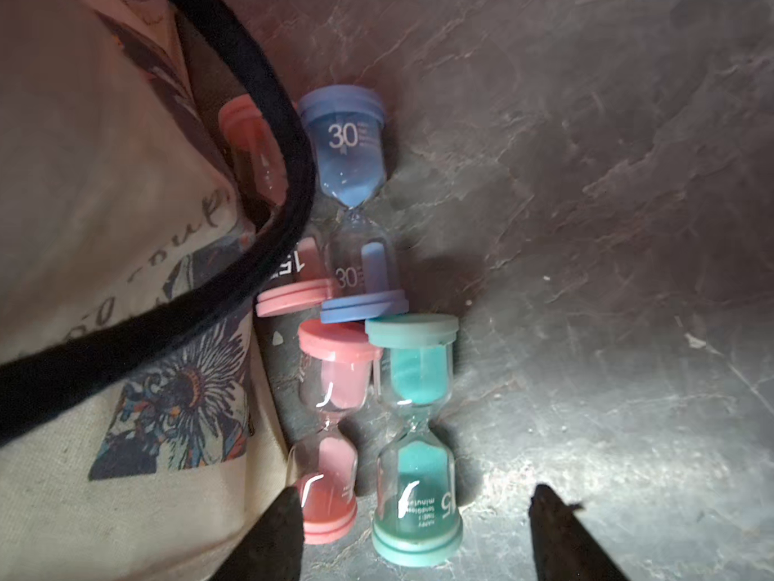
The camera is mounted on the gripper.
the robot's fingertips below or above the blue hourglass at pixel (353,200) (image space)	below
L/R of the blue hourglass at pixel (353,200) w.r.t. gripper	left
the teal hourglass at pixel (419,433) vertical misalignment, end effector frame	down by 0.05 m
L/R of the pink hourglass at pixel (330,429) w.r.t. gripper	left
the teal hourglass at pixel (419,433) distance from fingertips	0.09 m
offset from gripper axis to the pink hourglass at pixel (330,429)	left by 0.05 m; down by 0.06 m
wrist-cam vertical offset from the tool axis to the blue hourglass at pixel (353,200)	up by 0.04 m
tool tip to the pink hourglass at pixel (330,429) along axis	0.09 m
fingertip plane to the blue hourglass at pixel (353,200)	0.12 m
